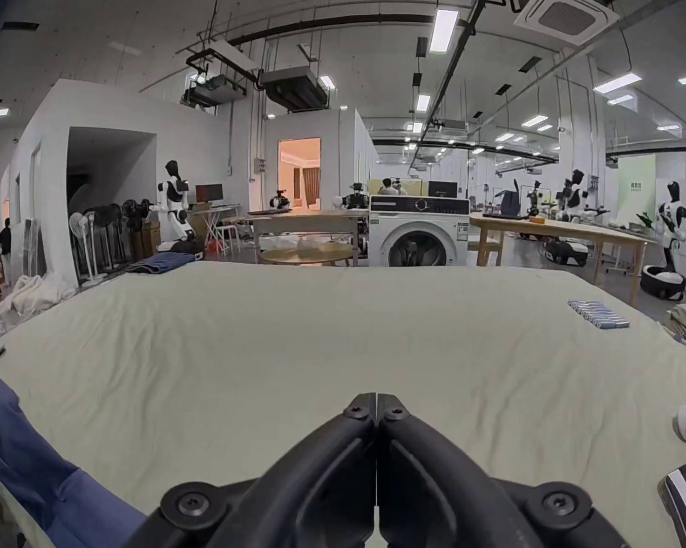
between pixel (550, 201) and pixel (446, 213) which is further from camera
pixel (550, 201)
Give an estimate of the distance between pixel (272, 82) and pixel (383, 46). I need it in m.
3.48
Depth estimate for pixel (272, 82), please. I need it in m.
4.50
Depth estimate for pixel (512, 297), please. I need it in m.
0.66
